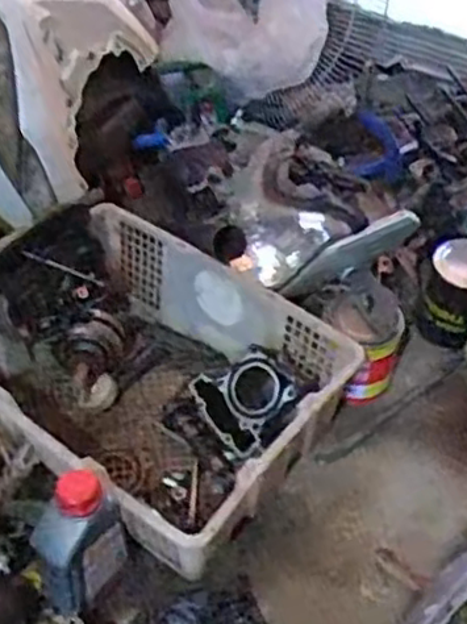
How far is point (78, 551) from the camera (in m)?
0.897
